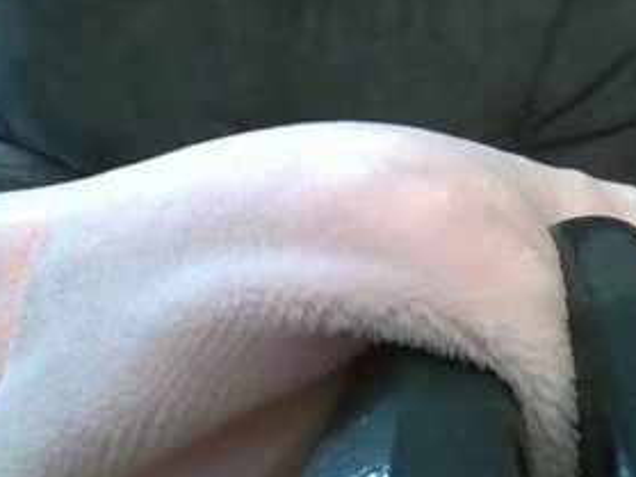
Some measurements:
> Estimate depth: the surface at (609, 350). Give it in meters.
~0.065 m
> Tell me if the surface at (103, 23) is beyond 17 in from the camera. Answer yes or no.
Yes
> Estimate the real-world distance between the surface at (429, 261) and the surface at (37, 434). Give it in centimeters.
~3.7 cm
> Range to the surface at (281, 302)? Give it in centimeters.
~6.9 cm
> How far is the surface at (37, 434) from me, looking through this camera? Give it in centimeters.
~7.9 cm
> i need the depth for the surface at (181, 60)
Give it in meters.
~0.872 m
